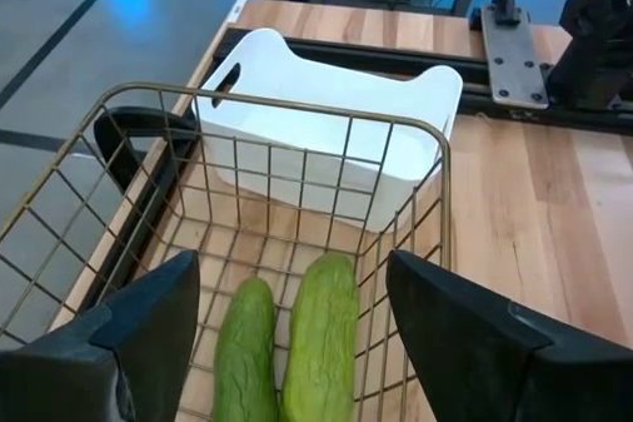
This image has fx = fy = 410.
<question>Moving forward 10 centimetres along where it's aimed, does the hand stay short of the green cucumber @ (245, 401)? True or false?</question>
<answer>false</answer>
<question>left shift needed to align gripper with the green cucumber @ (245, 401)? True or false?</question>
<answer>true</answer>
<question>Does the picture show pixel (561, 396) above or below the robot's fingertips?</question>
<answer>In the picture, pixel (561, 396) is below the robot's fingertips.</answer>
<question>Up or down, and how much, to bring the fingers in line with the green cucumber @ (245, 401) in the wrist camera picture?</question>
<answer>That's 13.4 centimetres down, gripper frame.</answer>
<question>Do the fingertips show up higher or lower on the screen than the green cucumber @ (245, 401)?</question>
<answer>In the picture, the fingertips appear higher than the green cucumber @ (245, 401).</answer>
